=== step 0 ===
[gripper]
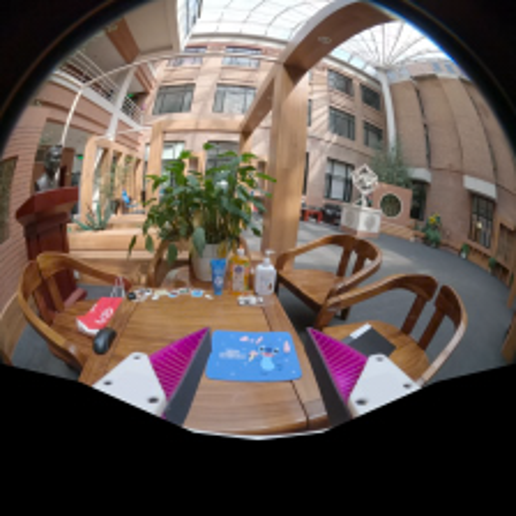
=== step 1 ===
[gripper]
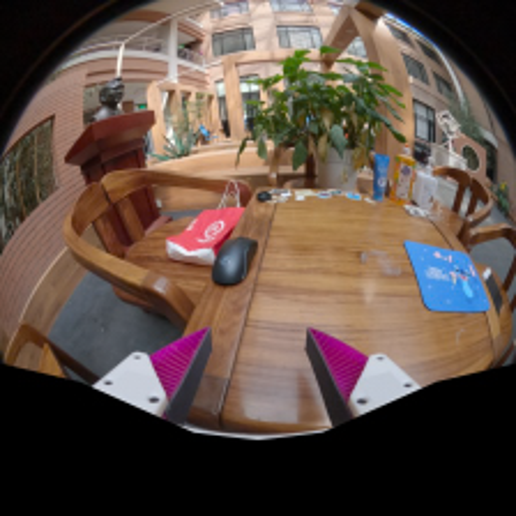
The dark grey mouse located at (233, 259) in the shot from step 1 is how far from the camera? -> 34 centimetres
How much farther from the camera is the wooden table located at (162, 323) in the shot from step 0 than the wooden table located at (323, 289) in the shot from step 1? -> 31 centimetres
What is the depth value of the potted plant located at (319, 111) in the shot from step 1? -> 75 centimetres
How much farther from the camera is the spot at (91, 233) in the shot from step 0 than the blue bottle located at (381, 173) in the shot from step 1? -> 137 centimetres
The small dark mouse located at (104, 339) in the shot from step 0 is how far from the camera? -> 44 centimetres
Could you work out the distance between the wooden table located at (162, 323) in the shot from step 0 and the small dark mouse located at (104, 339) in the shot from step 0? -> 23 centimetres
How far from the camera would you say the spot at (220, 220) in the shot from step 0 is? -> 111 centimetres
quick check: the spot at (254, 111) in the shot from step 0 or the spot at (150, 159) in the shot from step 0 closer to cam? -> the spot at (254, 111) in the shot from step 0
